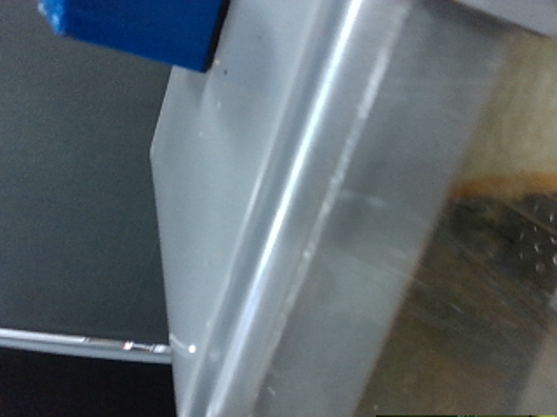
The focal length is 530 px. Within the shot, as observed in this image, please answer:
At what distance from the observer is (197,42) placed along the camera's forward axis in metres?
0.14

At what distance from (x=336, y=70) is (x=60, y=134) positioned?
0.47 meters

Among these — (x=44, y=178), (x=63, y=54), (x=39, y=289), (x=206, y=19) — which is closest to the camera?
(x=206, y=19)

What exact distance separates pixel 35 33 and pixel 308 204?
1.408 feet

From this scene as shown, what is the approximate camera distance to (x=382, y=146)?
80mm

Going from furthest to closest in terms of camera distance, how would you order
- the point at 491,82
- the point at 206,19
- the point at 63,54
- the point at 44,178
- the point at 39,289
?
the point at 39,289
the point at 44,178
the point at 63,54
the point at 206,19
the point at 491,82

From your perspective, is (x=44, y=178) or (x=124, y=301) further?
(x=124, y=301)

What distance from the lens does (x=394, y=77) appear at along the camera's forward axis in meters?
0.08

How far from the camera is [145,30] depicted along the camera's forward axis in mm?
136

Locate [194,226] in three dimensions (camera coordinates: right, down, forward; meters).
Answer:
(-0.023, 0.005, 0.132)

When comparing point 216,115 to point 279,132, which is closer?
point 279,132

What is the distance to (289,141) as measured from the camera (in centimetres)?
8.4

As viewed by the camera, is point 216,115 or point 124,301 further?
point 124,301

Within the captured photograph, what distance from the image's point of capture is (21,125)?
0.48 m

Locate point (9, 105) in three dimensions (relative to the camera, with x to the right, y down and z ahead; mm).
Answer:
(-240, -89, 464)

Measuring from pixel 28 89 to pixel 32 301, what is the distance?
0.873 feet

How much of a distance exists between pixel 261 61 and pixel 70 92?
0.41 m

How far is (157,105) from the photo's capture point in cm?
48.8

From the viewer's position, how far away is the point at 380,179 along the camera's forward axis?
0.268 feet

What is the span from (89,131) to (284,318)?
454mm

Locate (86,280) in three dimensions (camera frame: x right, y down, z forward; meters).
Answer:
(-0.227, 0.082, 0.603)

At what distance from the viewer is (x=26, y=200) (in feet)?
1.72

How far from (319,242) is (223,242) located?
27 mm
